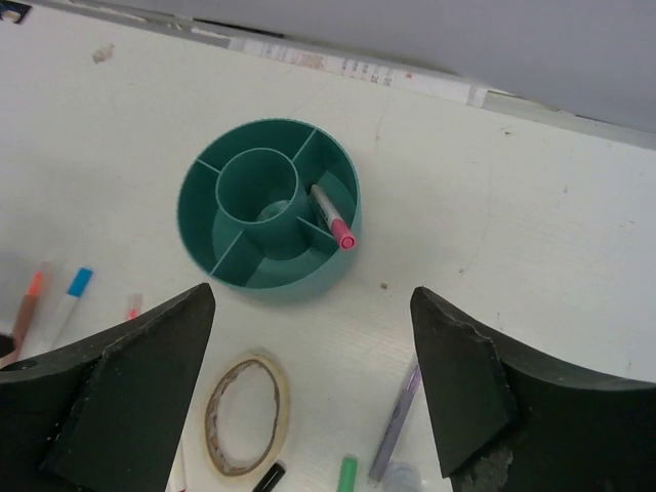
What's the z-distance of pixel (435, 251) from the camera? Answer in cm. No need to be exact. 39 cm.
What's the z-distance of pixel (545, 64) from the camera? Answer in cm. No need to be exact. 40 cm.
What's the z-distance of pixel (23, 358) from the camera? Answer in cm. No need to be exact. 41 cm.
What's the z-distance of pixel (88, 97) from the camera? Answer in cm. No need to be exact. 50 cm.
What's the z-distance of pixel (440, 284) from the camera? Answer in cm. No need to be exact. 38 cm.
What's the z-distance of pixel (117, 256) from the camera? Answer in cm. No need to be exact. 43 cm.
